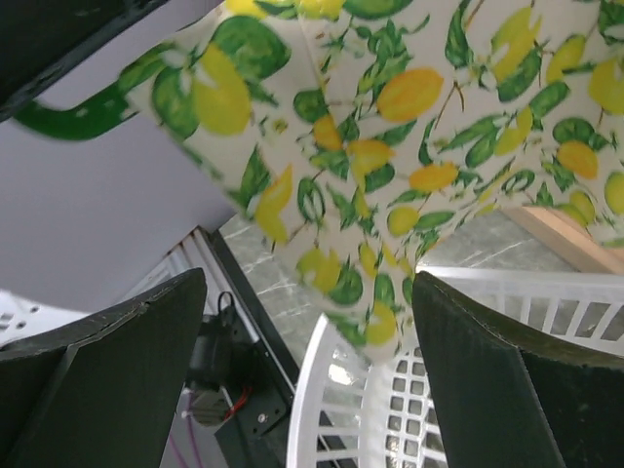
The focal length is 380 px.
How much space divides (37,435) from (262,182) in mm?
100

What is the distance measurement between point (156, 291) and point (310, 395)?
0.928 ft

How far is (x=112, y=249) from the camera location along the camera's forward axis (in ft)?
2.20

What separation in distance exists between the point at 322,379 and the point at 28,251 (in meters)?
0.51

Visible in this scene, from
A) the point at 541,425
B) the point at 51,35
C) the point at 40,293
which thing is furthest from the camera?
the point at 40,293

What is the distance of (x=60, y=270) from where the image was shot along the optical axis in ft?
2.10

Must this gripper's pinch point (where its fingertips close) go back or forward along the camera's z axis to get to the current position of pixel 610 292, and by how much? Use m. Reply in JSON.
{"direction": "forward", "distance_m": 0.151}

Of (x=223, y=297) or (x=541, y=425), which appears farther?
(x=223, y=297)

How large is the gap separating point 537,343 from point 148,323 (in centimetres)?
9.4

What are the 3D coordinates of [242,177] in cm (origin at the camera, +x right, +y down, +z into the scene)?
(-2.9, -2.0, 14.2)

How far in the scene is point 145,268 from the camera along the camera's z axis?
0.74 m

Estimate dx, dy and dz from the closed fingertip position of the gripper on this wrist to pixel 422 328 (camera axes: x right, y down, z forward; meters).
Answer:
(0.041, 0.015, -0.016)

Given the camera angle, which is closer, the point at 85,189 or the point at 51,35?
the point at 51,35

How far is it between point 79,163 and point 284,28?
1.747 ft

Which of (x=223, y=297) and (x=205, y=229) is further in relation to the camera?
(x=205, y=229)

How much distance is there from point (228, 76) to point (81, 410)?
0.335ft

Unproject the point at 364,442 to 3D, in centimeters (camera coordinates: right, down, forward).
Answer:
(5.2, 24.4, 44.3)

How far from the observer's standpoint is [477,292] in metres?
0.36

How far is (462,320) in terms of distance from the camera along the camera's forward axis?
0.313ft

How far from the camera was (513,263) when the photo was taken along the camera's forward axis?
48.3 centimetres

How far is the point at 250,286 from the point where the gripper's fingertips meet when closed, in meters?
0.51

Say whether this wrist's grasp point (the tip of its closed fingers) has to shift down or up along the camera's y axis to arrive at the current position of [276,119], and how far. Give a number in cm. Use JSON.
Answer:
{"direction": "up", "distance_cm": 5.9}

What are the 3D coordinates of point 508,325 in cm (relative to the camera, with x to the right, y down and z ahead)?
(4.5, 2.2, 9.1)

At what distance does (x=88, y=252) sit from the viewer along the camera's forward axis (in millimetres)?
646

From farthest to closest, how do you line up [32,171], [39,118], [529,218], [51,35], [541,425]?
[32,171] → [529,218] → [39,118] → [51,35] → [541,425]

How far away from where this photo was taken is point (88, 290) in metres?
0.70

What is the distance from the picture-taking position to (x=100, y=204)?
0.60 meters
